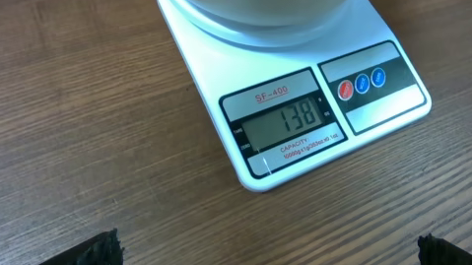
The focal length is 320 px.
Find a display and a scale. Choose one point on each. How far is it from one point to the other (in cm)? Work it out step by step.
Display: pixel (295, 117), depth ~ 20.3 cm
Scale: pixel (310, 88), depth ~ 21.1 cm
Difference across the image ~ 2.3 cm
Depth difference = 21.1 - 20.3 = 0.8 cm
Total distance = sqrt(difference across the image**2 + depth difference**2) = sqrt(2.3**2 + 0.8**2) = 2.4 cm
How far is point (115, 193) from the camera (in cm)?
18.4
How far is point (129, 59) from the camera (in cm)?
22.0
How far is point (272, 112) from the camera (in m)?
0.200
